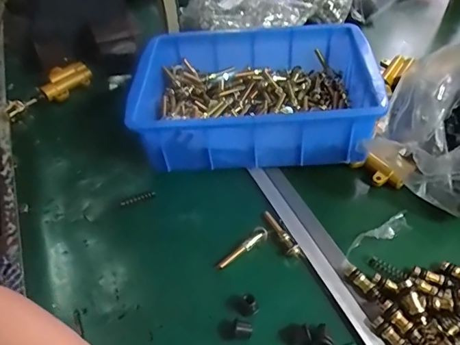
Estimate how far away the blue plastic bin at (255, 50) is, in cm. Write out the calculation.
Edge pixels: (124, 111), (387, 96)
Physical size ≈ 35.0 cm
Apparent size = sqrt((387 - 124)^2 + (111 - 96)^2) = 263 px
Focal length ≈ 410 px
Depth = focal length * physical size / apparent size = 410 * 35.0 / 263 = 54.6 cm
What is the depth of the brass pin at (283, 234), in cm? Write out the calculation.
Edge pixels: (263, 213), (299, 256)
Physical size ≈ 6.1 cm
Apparent size = sqrt((299 - 263)^2 + (256 - 213)^2) = 56 px
Depth = focal length * physical size / apparent size = 410 * 6.1 / 56 = 44.7 cm
